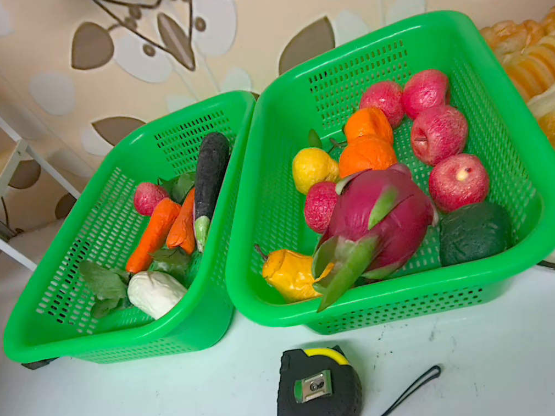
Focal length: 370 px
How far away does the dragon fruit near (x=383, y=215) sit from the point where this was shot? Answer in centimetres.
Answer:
28 cm
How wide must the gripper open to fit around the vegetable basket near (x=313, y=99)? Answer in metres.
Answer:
0.27 m
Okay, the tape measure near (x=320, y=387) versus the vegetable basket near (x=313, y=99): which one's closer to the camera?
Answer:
the tape measure
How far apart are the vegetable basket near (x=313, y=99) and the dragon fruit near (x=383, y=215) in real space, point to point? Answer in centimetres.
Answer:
30 cm
